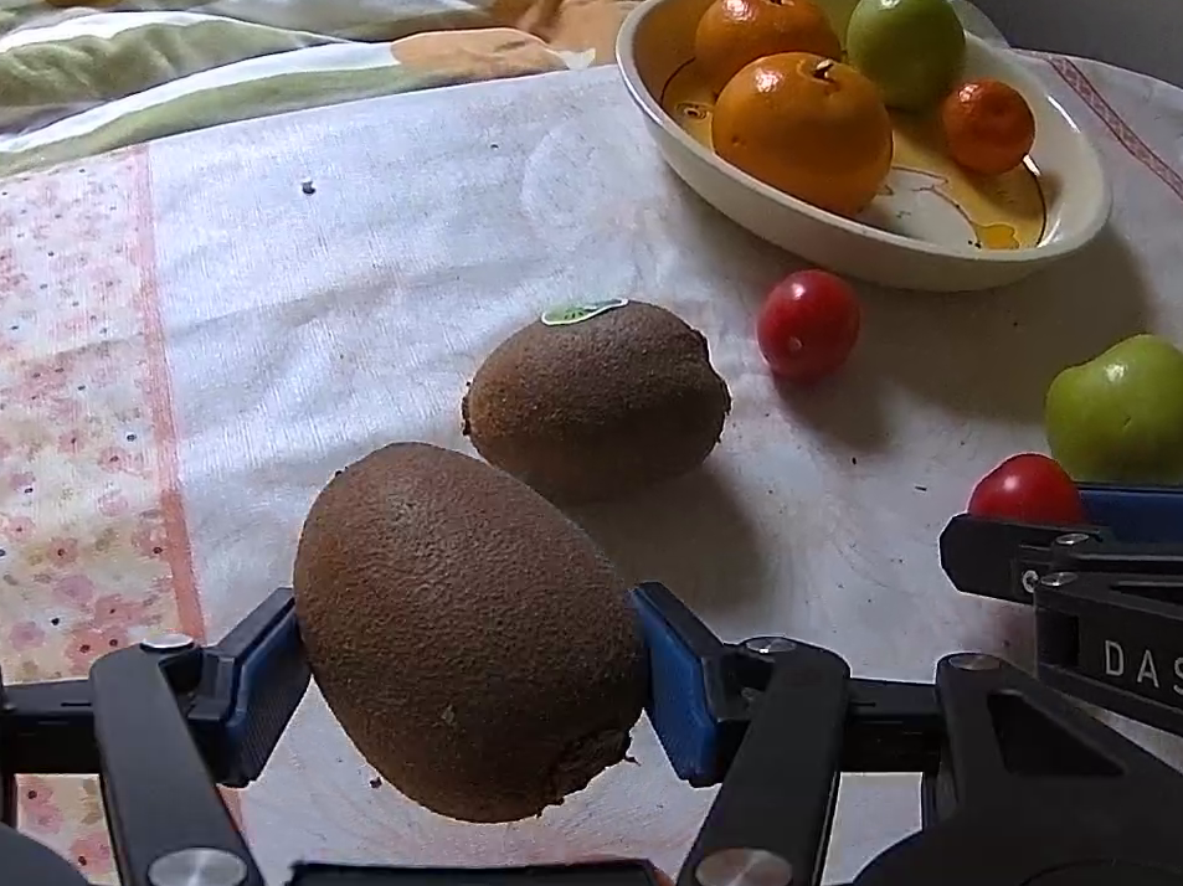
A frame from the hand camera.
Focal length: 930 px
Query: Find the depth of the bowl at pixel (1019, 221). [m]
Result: 0.312 m
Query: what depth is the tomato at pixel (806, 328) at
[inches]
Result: 9.8 in
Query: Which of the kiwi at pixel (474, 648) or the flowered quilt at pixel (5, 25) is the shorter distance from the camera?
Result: The kiwi
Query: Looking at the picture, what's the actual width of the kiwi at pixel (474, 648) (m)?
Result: 0.046 m
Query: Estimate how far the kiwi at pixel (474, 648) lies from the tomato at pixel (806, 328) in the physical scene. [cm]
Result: 16.6 cm
